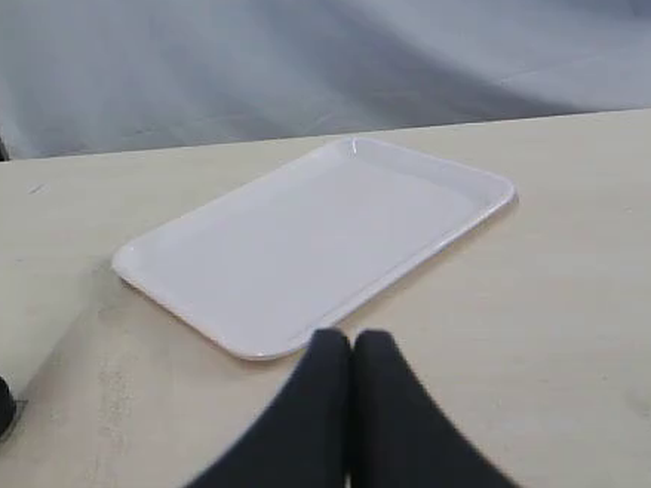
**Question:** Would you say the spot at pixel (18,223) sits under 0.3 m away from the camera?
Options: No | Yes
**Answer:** No

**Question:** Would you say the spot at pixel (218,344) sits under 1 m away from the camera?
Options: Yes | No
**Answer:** Yes

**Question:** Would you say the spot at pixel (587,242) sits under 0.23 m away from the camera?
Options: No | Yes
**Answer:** No

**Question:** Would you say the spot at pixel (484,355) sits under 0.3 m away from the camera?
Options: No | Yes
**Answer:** No

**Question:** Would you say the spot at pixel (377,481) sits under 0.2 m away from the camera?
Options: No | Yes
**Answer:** Yes

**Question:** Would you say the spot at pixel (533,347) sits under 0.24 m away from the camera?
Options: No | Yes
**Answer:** No

